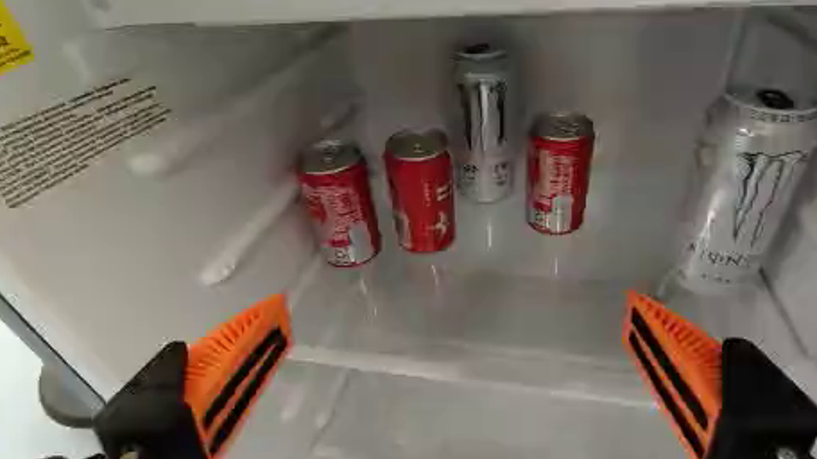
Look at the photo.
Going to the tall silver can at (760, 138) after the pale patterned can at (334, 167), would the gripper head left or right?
right
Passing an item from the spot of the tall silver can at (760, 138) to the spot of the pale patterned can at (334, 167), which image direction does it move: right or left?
left
